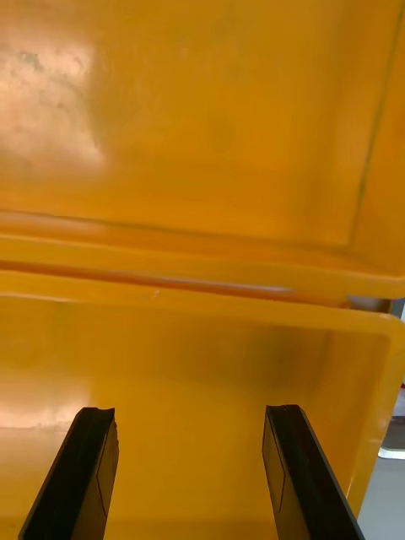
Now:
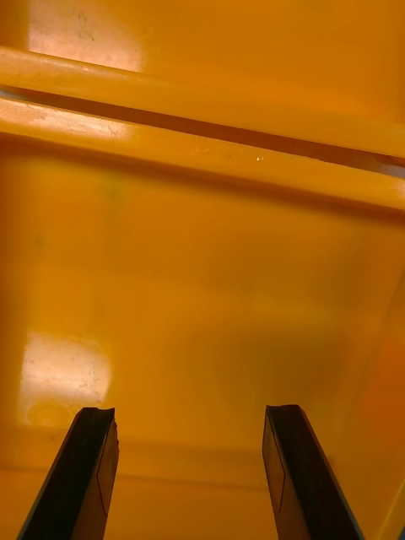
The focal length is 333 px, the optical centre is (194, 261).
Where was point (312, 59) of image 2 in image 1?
[226, 188]
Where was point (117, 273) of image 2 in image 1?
[69, 371]
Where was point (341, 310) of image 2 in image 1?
[273, 387]
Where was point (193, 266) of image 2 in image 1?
[137, 360]
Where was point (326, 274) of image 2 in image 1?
[257, 359]
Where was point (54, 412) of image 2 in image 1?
[15, 499]
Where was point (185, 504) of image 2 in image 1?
out of view
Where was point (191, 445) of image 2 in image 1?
[148, 518]
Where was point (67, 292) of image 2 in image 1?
[24, 390]
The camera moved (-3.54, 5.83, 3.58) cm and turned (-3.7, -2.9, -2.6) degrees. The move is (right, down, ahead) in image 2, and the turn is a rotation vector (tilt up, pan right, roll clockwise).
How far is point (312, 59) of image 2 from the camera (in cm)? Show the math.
In image 1: (226, 188)
Lens distortion: small
Without the rotation = (226, 188) rotated by (3.7, 2.9, 2.6) degrees = (248, 167)
Parallax in y = 167 - 59 = 108 px
Pixels from centre = 167 - 261 = -94 px
Depth = (focal length * move down - pixels from centre * move ahead) / parallax = (333 * 5.83 - (-94) * 3.58) / 108 = (1941.39 - (-336.52)) / 108 = 2277.91 / 108 = 21.1 cm
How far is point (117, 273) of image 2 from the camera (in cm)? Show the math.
In image 1: (69, 371)
Lens distortion: small
Without the rotation = (69, 371) rotated by (3.7, 2.9, 2.6) degrees = (86, 341)
Parallax in y = 341 - 273 = 68 px
Pixels from centre = 341 - 261 = 80 px
Depth = (focal length * move down - pixels from centre * move ahead) / parallax = (333 * 5.83 - 80 * 3.58) / 68 = (1941.39 - 286.4) / 68 = 1654.99 / 68 = 24.3 cm
